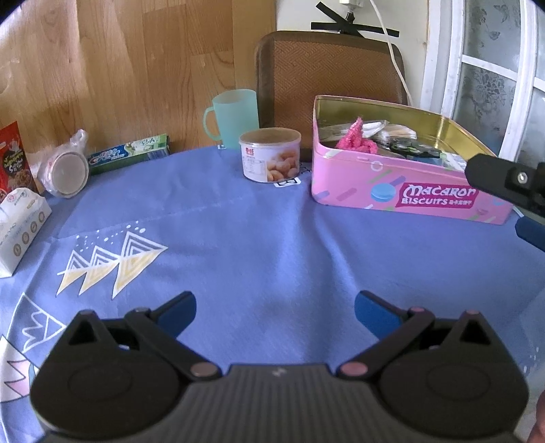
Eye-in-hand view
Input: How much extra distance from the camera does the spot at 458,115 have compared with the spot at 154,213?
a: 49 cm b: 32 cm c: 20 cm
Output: c: 20 cm
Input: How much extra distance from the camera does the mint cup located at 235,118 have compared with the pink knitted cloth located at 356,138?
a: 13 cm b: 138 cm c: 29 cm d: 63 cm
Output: a: 13 cm
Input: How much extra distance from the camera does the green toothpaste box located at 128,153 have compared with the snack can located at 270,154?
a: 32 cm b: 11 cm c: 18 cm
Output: b: 11 cm
